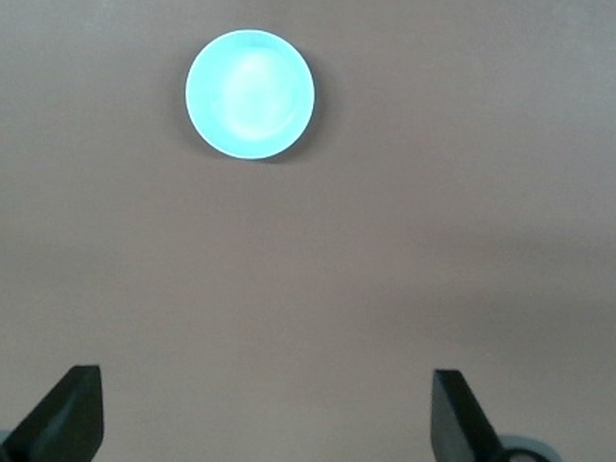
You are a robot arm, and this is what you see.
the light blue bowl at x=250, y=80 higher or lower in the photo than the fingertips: higher
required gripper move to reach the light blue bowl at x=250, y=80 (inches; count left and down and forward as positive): 2, -4, 16
